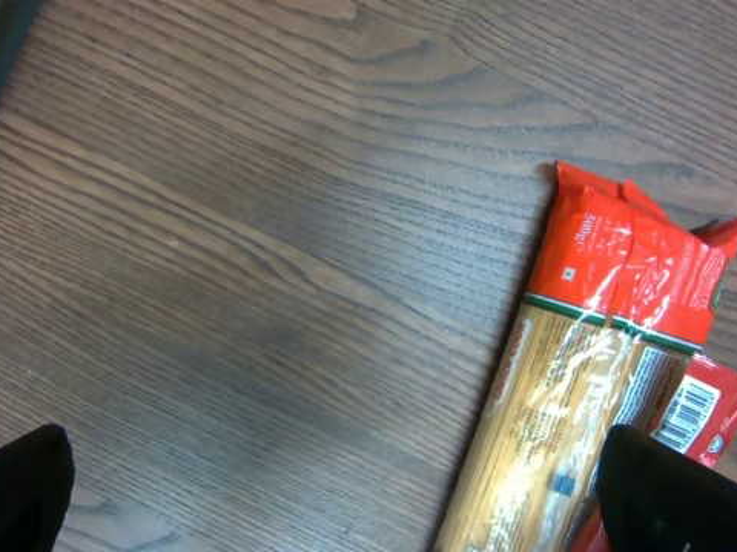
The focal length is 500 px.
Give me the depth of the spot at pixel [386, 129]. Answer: 253 mm.
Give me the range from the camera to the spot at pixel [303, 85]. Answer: 249 mm.
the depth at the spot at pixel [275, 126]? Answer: 249 mm.
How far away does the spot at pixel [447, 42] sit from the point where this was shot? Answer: 254 mm.
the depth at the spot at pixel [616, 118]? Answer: 262 mm.
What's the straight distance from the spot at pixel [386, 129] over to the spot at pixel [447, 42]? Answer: 54 mm.
